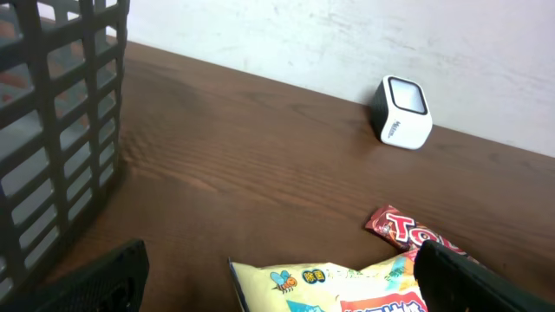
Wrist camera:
Tell me how far it is between the spot at pixel x=485, y=116 and the spot at pixel x=143, y=274. Use cm. Number only.
73.2

What's the distance from my viewpoint to the spot at pixel x=143, y=274? Use cm. Number only.
9.4

distance from the spot at pixel x=159, y=74 to the spot at pixel x=479, y=258? Use cm. Number only.
53.5

For the spot at pixel x=479, y=258 and the spot at pixel x=485, y=116, whose distance to the camera is larger?
spot at pixel x=485, y=116

How far from the camera would you say the spot at pixel x=444, y=163 is? Use cm. Number only.
50.7

Estimate the distance that separates the spot at pixel x=149, y=54 and the spot at pixel x=79, y=90. Use cm. Number only.
40.3

How far is the spot at pixel x=79, y=90 from where the picture was taken? Use cm. Number only.
16.3

Tell me how far into the scene the spot at pixel x=159, y=74 sits, measured from the camera. Use cm. Number only.
47.1

